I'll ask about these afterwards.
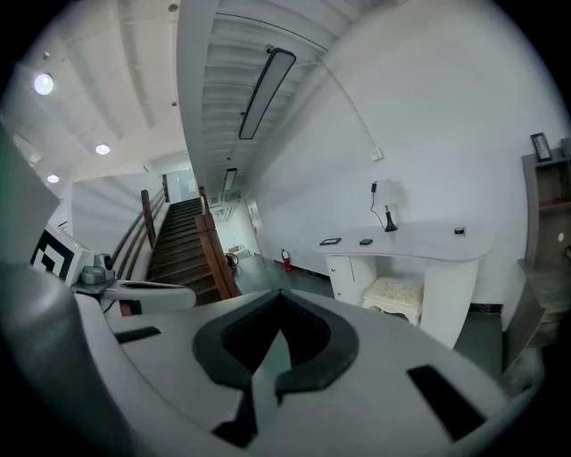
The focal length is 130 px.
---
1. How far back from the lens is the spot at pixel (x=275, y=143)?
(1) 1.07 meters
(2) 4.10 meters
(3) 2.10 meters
3
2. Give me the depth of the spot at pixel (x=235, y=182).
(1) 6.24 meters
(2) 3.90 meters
2
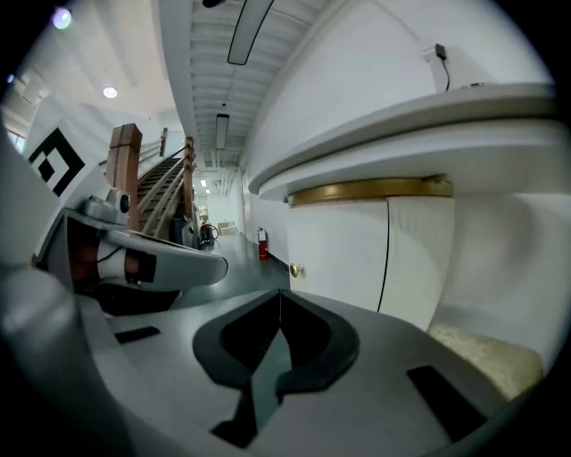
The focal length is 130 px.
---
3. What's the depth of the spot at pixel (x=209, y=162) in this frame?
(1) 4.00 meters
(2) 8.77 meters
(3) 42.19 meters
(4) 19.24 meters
1
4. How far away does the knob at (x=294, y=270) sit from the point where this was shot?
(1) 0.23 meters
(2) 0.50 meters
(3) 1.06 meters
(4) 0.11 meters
1
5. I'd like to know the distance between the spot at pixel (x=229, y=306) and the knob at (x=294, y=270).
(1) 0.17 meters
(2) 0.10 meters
1
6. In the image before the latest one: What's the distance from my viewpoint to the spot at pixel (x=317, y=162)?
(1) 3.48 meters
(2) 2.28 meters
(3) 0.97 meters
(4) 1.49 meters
4
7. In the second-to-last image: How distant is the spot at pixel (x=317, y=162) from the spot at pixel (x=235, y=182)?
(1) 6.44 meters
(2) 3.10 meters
2
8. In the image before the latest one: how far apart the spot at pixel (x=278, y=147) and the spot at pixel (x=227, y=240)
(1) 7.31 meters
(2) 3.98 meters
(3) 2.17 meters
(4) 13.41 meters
2
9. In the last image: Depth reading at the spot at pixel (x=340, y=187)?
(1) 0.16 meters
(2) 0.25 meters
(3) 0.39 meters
1
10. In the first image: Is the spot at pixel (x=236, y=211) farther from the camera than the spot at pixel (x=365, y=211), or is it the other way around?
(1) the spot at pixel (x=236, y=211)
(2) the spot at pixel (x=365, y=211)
1
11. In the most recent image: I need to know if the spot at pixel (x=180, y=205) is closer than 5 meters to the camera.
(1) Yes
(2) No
1
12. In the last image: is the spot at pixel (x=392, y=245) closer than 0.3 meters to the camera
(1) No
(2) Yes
2
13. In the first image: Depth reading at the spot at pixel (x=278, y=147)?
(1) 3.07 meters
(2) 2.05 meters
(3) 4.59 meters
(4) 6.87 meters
2
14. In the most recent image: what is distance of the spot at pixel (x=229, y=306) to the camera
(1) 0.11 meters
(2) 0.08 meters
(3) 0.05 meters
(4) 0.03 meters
2
